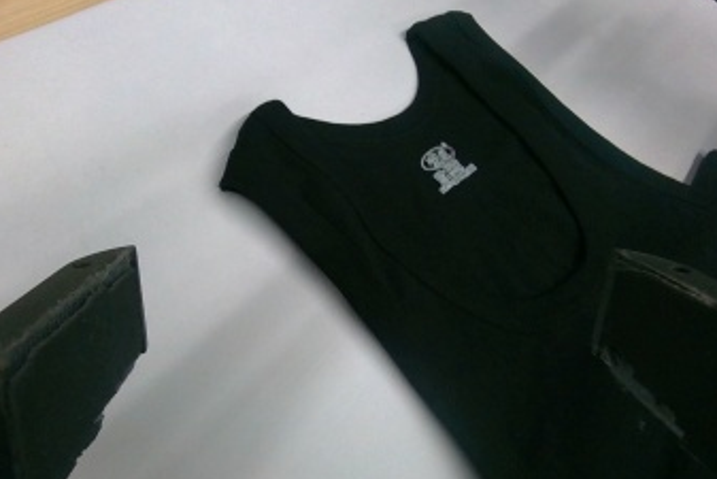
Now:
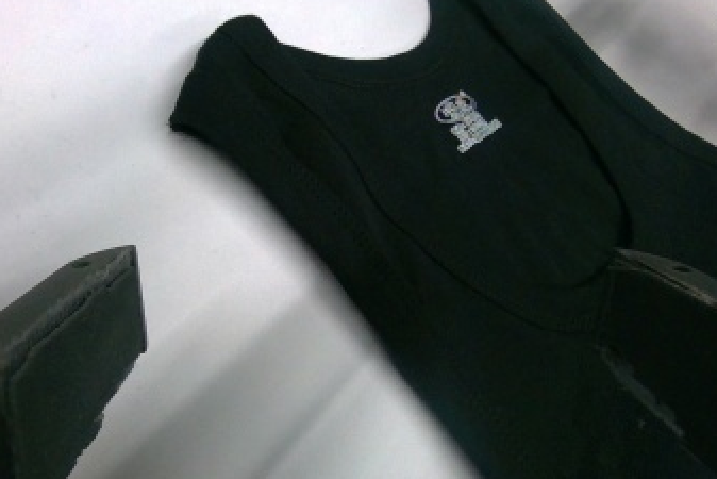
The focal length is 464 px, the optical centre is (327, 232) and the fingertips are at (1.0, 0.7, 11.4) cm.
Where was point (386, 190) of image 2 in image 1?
[381, 227]
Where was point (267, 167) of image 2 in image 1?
[290, 215]
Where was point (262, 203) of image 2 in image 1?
[288, 242]
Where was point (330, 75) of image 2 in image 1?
[337, 139]
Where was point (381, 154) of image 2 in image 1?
[377, 199]
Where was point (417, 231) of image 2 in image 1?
[405, 258]
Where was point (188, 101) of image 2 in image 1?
[232, 170]
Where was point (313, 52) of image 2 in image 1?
[323, 121]
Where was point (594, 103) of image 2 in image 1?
[558, 144]
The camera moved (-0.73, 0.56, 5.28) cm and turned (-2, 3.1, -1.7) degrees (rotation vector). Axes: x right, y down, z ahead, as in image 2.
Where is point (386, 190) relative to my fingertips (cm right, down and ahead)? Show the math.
In image 1: (381, 227)
Lens distortion: small
With the camera's turn undone = (381, 227) rotated by (2, -3.1, 1.7) degrees = (356, 212)
Disparity in x = 356 − 386 = -30 px
Pixels from centre = 356 − 327 = 29 px
Depth = (focal length × move right − pixels from centre × move ahead) / disparity = (464 × (-0.73) − 29 × 5.28) / (-30) = (-338.72 − 153.12) / (-30) = -491.84 / (-30) = 16.4 cm
Right of the camera = (x − centre x) × depth / focal length = (386 − 327) × 16.4 / 464 = 2.1 cm
Down from the camera = (y − centre y) × depth / focal length = (190 − 232) × 16.4 / 464 = -1.5 cm
Offset = (right, down, depth) − fingertips = (2.1, -1.5, 16.4) − (1.0, 0.7, 11.4) = (1.1, -2.2, 5.0) cm
Between the fingers? no
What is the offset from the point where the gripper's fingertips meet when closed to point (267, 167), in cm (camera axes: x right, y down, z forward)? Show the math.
In image 1: (290, 215)
Lens distortion: small
With the camera's turn undone = (290, 215) rotated by (2, -3.1, 1.7) degrees = (265, 197)
Disparity in y = 197 − 167 = 30 px
Pixels from centre = 197 − 232 = -35 px
Depth = (focal length × move down − pixels from centre × move ahead) / disparity = (464 × 0.56 − (-35) × 5.28) / 30 = (259.84 − (-184.8)) / 30 = 444.64 / 30 = 14.8 cm
Right of the camera = (x − centre x) × depth / focal length = (267 − 327) × 14.8 / 464 = -1.9 cm
Down from the camera = (y − centre y) × depth / focal length = (167 − 232) × 14.8 / 464 = -2.1 cm
Offset = (right, down, depth) − fingertips = (-1.9, -2.1, 14.8) − (1.0, 0.7, 11.4) = (-2.9, -2.8, 3.4) cm
Between the fingers? no
